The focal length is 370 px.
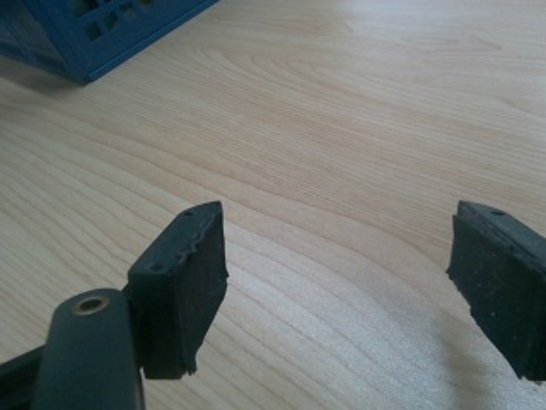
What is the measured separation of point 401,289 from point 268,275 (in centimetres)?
5.1

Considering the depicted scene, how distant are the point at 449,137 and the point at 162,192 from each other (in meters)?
0.145

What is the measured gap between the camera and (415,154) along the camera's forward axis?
0.168 meters

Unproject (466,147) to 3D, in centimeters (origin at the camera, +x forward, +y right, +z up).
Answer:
(16.2, 8.9, 2.6)

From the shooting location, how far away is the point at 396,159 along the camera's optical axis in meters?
0.169

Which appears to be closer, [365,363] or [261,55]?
[365,363]

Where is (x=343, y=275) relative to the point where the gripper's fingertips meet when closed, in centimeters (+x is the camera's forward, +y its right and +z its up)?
(2.6, 0.8, -2.0)

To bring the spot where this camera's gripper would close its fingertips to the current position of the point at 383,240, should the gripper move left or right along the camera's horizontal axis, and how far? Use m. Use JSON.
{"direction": "right", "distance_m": 0.024}

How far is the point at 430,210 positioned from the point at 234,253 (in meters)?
0.083

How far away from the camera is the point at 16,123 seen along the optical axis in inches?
11.60

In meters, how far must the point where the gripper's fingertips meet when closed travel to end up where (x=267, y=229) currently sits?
0.055

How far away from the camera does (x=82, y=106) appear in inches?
11.26

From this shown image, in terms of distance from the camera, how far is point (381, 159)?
17.1 cm

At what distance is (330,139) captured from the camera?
0.190 metres

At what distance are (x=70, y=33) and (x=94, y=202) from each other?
16.5cm

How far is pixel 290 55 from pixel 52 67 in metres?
0.213

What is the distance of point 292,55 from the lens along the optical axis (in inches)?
10.19

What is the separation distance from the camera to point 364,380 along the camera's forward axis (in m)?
0.112

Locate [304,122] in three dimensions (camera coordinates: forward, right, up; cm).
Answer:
(20.5, 1.8, 4.6)

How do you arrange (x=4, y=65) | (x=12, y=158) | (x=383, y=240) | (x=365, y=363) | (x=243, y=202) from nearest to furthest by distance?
(x=365, y=363) → (x=383, y=240) → (x=243, y=202) → (x=12, y=158) → (x=4, y=65)

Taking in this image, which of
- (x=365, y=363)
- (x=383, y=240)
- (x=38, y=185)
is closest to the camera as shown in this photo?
(x=365, y=363)

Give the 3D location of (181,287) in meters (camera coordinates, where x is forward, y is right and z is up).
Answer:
(0.068, -0.016, -0.015)

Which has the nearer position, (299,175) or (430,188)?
(430,188)

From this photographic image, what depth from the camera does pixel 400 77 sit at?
21.0 centimetres

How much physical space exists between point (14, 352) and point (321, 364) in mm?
121

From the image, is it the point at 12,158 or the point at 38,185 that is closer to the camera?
the point at 38,185

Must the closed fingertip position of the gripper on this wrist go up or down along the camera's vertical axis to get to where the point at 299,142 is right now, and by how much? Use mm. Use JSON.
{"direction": "up", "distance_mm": 39}
